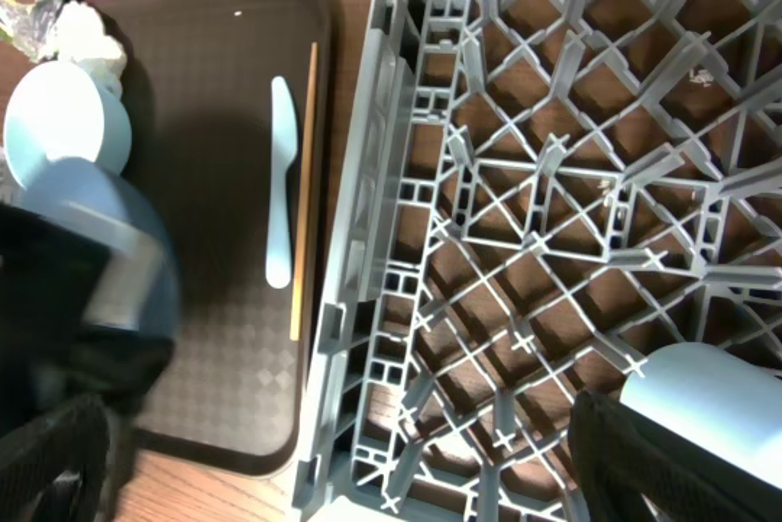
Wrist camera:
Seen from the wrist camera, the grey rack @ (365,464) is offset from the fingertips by 1.6 cm right.
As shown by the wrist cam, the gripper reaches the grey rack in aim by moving down.
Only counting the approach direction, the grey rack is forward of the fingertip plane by 18.8 cm.
